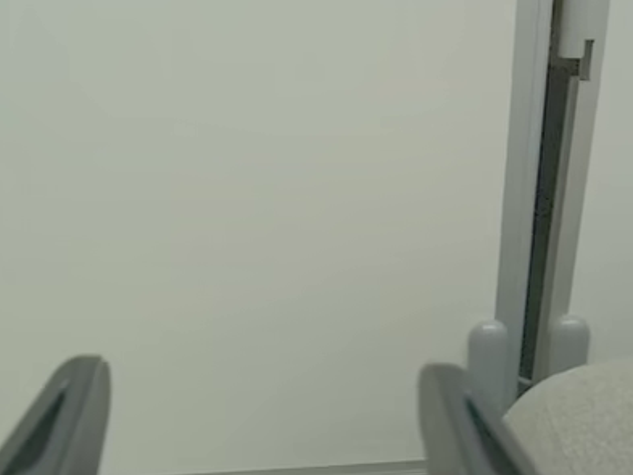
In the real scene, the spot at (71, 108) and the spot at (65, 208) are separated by 9.0 cm, point to point.
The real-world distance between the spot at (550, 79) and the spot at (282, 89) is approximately 23.3 cm.
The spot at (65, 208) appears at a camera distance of 71.7 cm.
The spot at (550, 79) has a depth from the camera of 72.0 cm.
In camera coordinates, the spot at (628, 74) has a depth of 71.3 cm.
